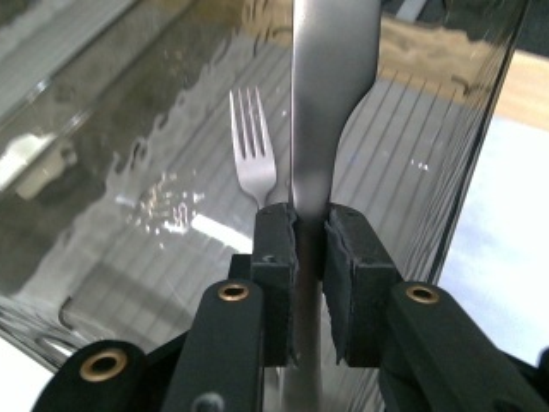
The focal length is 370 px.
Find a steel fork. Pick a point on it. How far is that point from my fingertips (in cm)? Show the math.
Where the fingertips would meet: pixel (298, 227), depth ≈ 11.2 cm
Steel fork: pixel (253, 146), depth ≈ 23.5 cm
Forward = object depth - fingertip depth = 23.5 - 11.2 = 12.3 cm
Right of the fingertips ≈ -1.9 cm
Down from the fingertips ≈ -4.4 cm
Distance = √(forward² + right² + down²) = √(12.3² + (-1.9)² + (-4.4)²) = 13.2 cm
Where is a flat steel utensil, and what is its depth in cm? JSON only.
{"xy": [330, 84], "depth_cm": 8.8}
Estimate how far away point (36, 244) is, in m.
0.200
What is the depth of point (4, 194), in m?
0.170
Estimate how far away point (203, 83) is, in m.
0.242
